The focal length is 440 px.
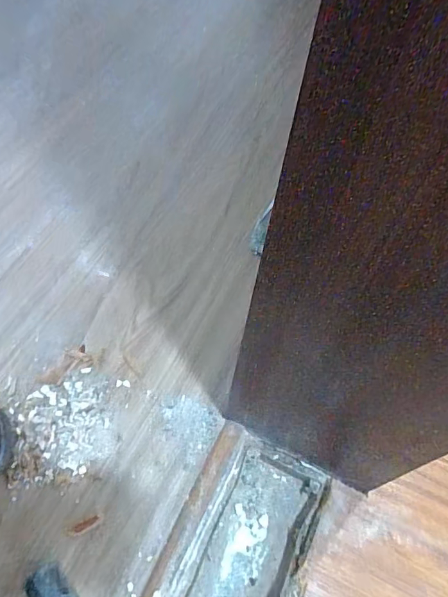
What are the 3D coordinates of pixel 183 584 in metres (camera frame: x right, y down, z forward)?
(-0.047, 0.327, 0.489)

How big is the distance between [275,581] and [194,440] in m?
0.19

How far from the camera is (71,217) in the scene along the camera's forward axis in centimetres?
79.0

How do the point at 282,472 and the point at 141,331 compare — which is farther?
the point at 141,331

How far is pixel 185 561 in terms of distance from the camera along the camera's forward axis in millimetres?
492

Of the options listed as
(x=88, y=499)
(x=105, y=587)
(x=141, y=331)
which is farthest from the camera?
(x=141, y=331)

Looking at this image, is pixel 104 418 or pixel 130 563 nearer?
pixel 130 563

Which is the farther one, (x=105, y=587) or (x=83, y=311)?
(x=83, y=311)

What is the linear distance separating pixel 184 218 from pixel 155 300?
17.4 centimetres

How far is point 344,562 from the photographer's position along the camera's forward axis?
50.2 cm

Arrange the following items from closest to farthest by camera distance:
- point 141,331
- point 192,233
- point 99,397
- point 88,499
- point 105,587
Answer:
1. point 105,587
2. point 88,499
3. point 99,397
4. point 141,331
5. point 192,233

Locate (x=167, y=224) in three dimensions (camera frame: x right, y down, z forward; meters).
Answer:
(-0.101, -0.131, 0.780)

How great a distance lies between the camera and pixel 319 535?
517 mm

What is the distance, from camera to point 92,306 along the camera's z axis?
2.225 feet

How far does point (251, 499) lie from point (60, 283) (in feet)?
1.43

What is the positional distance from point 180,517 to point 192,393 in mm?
160

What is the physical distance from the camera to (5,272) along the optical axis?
27.58 inches

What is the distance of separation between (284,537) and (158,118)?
0.75m

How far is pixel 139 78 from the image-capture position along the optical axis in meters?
0.87

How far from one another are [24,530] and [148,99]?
2.461 feet

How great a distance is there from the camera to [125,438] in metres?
0.57

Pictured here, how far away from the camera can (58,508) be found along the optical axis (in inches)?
20.55

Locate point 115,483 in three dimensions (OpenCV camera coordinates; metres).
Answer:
(-0.136, 0.233, 0.539)
